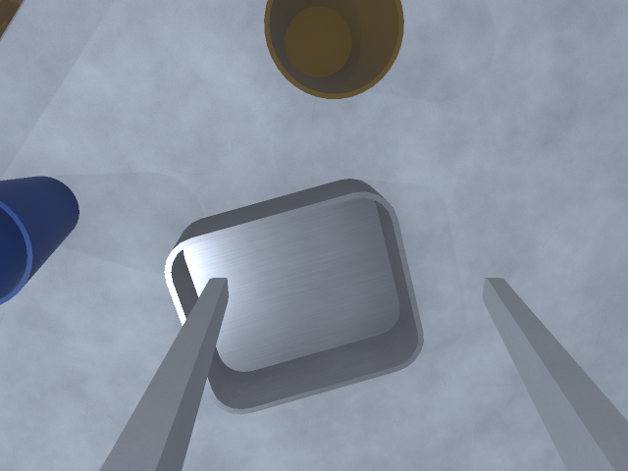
How far away along the pointing direction is the bin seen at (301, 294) from the gripper fingertips? (Unit: cm) Leave out the unit. -> 25.7
Quick one: lateral offset from the jaws to the bin? (Unit: cm) Leave out the unit. Use signs: + is left. -> 2.4
Is the cup seen at (334, 43) beyond where the jaws end up after a 61 centimeters advance along their pointing direction? (Y/N) -> N
how much left or right till im lined up with the cup seen at (39, 226)
(Unit: cm) Leave out the unit. Positive means left. -> 18.3
How should I move — left/right, up/down — so the gripper aims at pixel (514, 24)? (Unit: cm) Leave out the unit. Count left and down as positive. -> -14.2, -5.3
